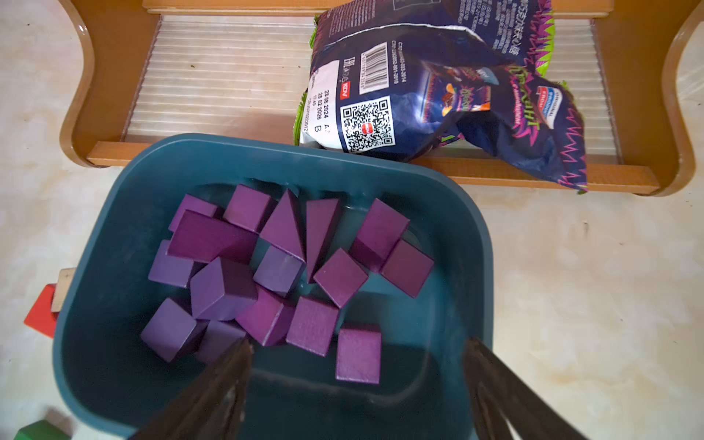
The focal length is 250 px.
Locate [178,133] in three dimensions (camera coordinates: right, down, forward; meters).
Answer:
(-0.177, -0.073, 0.248)

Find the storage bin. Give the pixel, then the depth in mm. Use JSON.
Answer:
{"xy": [106, 236], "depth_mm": 162}

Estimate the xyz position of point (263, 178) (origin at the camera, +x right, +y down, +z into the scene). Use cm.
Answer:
(-7.4, -2.5, 20.3)

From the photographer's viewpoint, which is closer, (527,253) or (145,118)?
(527,253)

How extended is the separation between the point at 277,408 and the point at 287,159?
0.15m

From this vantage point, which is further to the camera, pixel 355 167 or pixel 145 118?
pixel 145 118

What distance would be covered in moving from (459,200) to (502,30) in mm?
157

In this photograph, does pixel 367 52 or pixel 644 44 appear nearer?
pixel 367 52

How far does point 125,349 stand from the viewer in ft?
0.57

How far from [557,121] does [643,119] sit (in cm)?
10.5

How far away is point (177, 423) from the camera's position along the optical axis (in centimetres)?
6.3

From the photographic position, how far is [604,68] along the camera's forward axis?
239mm

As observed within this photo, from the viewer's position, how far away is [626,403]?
0.18 m

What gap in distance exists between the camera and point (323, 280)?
176 millimetres

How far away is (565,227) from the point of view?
0.687ft

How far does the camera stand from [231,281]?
0.18 m

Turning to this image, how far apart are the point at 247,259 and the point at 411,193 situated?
0.475ft

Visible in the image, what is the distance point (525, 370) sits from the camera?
185 mm
